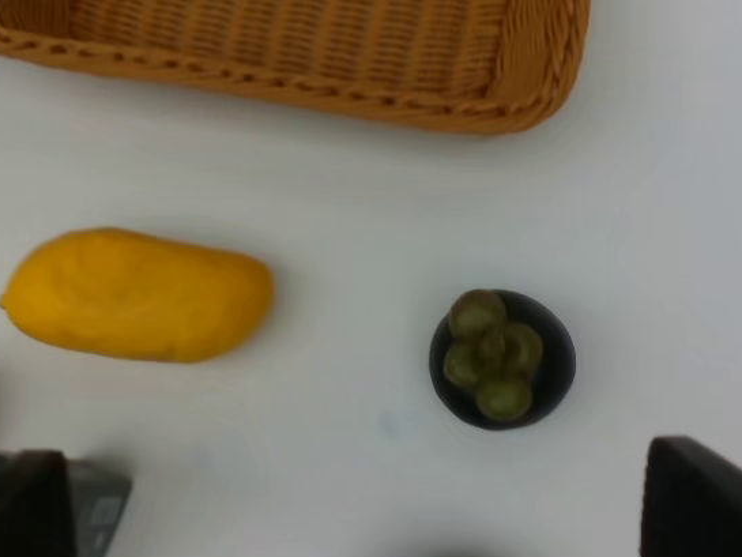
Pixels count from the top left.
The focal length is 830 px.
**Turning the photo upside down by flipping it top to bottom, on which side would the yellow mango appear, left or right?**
Left.

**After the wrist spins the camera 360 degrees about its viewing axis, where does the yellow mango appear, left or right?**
Left.

